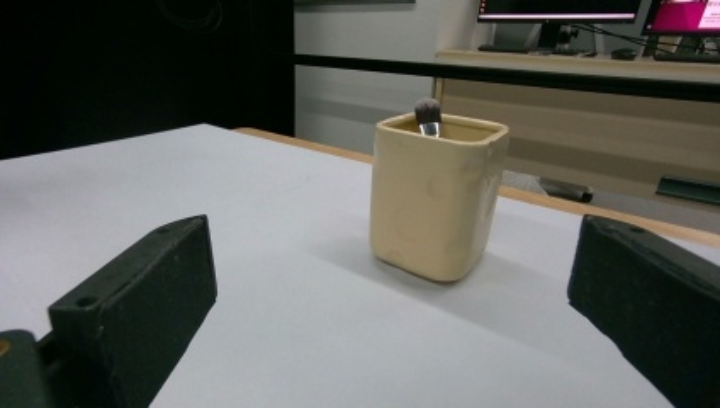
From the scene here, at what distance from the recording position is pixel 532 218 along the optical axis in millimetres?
379

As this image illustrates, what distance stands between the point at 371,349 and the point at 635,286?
0.553 ft

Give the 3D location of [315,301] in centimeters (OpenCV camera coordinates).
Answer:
(-3.0, 6.6, 24.9)

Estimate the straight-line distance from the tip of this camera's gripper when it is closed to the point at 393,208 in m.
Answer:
0.154

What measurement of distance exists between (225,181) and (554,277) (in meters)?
0.366

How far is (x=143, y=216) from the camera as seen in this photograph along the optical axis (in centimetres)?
35.4

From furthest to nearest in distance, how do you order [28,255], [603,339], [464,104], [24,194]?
1. [464,104]
2. [24,194]
3. [28,255]
4. [603,339]

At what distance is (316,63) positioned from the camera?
1427 mm

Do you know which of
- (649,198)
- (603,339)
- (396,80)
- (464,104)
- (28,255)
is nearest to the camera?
(603,339)

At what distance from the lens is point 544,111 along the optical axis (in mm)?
1291

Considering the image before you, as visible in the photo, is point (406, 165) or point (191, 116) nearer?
point (406, 165)

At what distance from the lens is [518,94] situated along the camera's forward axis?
1.316 m

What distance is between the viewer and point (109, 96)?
1.268 metres

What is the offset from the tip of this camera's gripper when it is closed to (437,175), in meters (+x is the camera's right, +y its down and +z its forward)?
(0.041, -0.024, 0.123)

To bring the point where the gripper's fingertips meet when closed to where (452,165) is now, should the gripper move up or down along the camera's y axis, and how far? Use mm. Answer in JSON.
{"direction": "up", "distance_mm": 30}

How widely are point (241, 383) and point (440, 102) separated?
4.777 ft

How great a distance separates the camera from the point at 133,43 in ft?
4.251

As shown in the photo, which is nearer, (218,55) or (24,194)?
(24,194)

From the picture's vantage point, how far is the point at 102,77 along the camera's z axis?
1239mm

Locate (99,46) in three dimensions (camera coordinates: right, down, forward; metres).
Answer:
(-0.866, -0.523, 1.220)

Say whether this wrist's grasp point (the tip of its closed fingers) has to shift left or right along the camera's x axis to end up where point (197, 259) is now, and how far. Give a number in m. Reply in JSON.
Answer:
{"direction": "left", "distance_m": 0.044}

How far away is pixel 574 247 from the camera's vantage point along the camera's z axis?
327 millimetres

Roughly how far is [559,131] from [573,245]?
112.4 cm

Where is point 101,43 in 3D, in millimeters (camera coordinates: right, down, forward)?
(-862, -535, 1222)

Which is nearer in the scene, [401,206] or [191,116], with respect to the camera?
[401,206]

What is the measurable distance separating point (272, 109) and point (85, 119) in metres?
0.713

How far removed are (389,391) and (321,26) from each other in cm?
174.8
